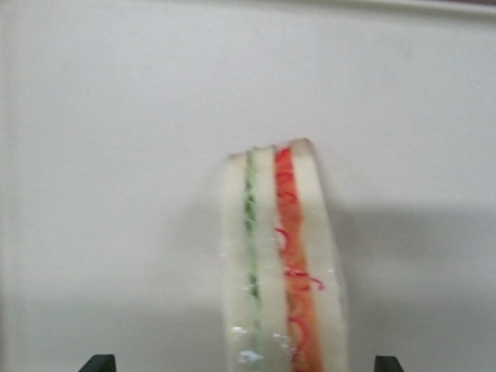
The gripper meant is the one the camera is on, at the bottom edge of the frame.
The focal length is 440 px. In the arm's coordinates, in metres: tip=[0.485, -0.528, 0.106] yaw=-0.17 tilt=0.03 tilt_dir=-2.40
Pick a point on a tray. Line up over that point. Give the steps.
Tray: at (472, 131)
Spot straight below the gripper: (251, 349)
Error right in the image ≈ 0.117 m
Error up in the image ≈ 0.085 m
Image right, in the arm's axes = (cos(yaw), sin(yaw)) = (cos(-0.17), sin(-0.17)) = (0.986, -0.169)
Image up, in the arm's axes = (-sin(yaw), cos(yaw)) = (0.169, 0.986)
Move = error right × image right + error up × image up = 0.117 × (0.986, -0.169) + 0.085 × (0.169, 0.986) = (0.130, 0.064) m
Goal = tip + move = (0.485, -0.528) + (0.130, 0.064) = (0.615, -0.464) m
Length of the move = √(0.130² + 0.064²) = 0.145 m
Lined up before moving (within 0.02 m)? 0.145 ≥ 0.02, so no
